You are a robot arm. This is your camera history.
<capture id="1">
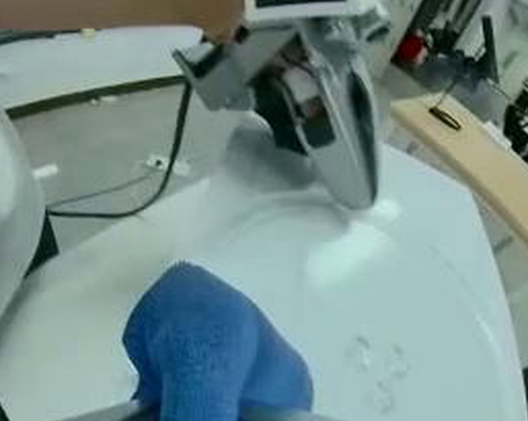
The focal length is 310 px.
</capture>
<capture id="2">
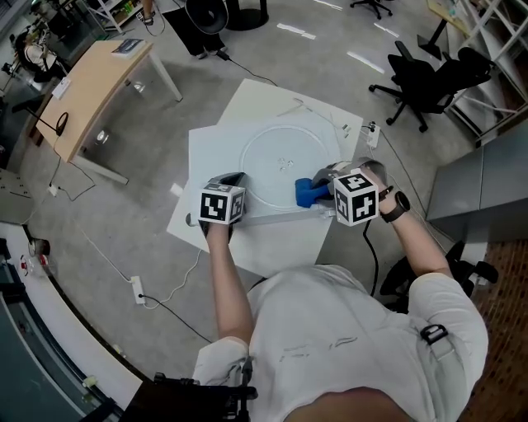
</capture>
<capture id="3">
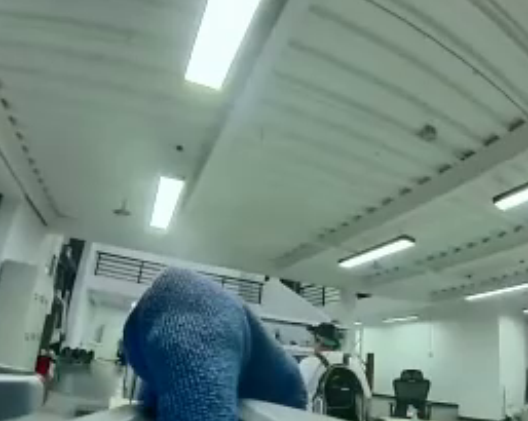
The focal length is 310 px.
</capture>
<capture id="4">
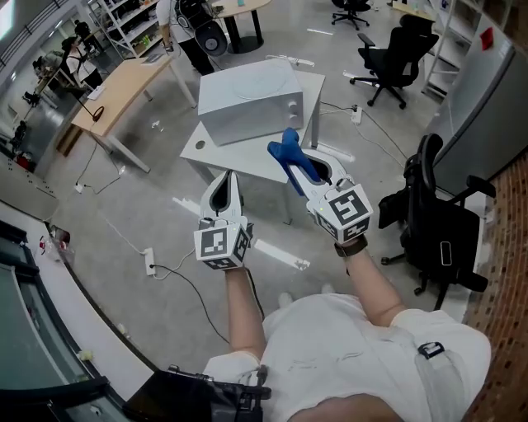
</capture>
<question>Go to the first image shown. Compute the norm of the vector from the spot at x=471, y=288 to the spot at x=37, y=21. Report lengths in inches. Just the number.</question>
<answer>18.3</answer>
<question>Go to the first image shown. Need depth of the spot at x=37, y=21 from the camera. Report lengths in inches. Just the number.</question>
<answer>8.8</answer>
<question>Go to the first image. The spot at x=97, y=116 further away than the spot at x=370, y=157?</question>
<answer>yes</answer>
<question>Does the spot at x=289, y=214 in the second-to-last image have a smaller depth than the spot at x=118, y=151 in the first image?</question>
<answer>no</answer>
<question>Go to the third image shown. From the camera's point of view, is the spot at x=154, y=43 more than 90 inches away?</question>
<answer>no</answer>
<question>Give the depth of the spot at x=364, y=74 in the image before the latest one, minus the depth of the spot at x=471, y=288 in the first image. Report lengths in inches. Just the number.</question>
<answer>60.8</answer>
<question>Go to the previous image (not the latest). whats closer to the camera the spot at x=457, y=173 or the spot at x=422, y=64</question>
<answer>spot at x=422, y=64</answer>
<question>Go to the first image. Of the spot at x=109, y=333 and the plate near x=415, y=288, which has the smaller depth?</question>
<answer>plate near x=415, y=288</answer>
